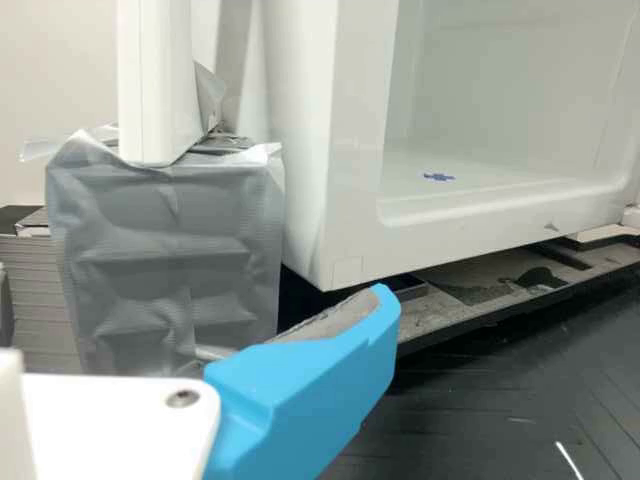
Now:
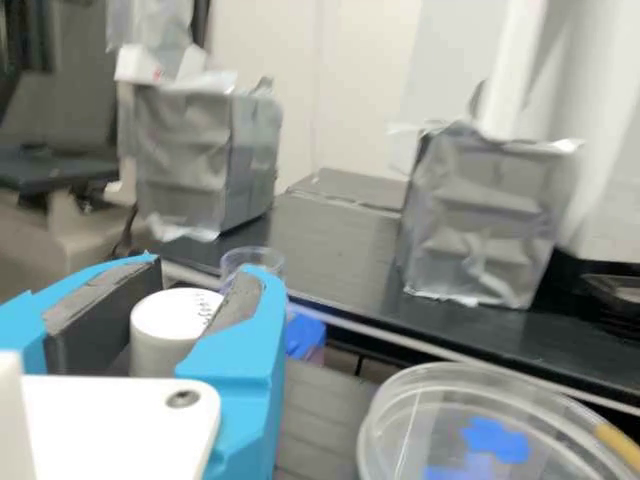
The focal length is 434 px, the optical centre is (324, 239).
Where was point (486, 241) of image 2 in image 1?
[188, 305]
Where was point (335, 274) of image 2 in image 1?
out of view
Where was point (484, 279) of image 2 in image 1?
[203, 352]
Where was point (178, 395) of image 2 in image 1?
on the gripper
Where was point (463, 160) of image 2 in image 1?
[109, 201]
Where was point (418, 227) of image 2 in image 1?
[76, 310]
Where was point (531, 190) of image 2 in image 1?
[226, 225]
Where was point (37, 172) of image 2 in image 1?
out of view
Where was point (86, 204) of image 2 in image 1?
out of view
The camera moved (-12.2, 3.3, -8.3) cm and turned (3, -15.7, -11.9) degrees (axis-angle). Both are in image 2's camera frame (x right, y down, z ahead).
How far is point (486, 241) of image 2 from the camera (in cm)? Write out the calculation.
Match in image 1: (188, 305)
Lens distortion: small
Corrected for the turn = (188, 305) rotated by (-3, 15.7, 11.9) degrees = (297, 308)
Shift in x = 297 - 486 = -189 px
Pixels from centre = 297 - 324 = -27 px
Depth = (focal length * move right - pixels from centre * move ahead) / shift = (434 * (-12.2) - (-27) * (-8.3)) / (-189) = (-5294.8 - 224.1) / (-189) = -5518.9 / (-189) = 29.2 cm
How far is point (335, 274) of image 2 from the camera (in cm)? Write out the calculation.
Match in image 1: out of view, so can't triangulate
Depth ≈ 32.6 cm
